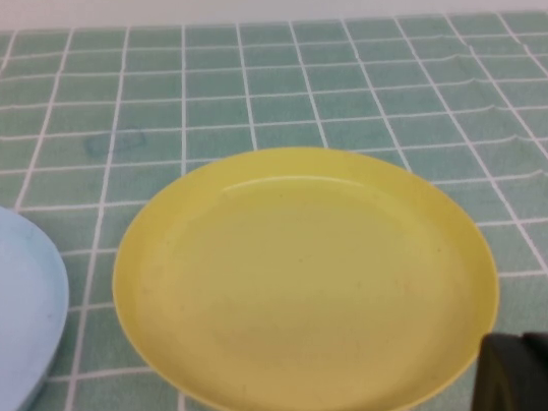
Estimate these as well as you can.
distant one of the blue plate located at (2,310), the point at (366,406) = blue plate located at (2,310)
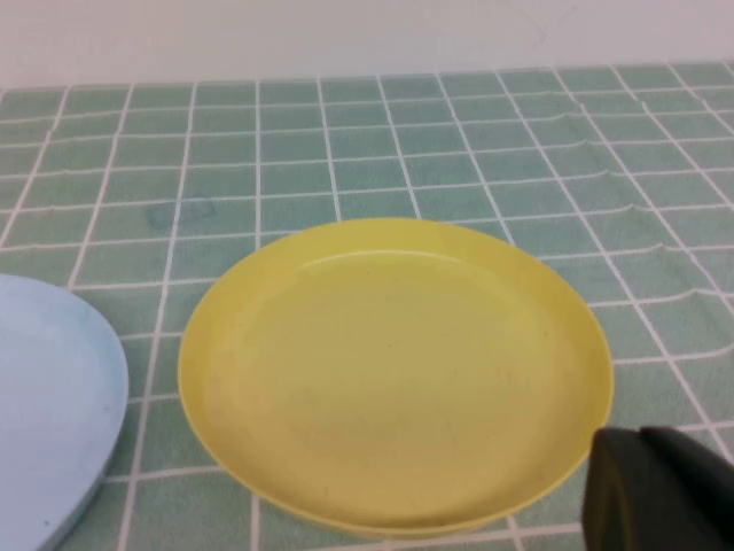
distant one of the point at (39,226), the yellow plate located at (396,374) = point at (39,226)
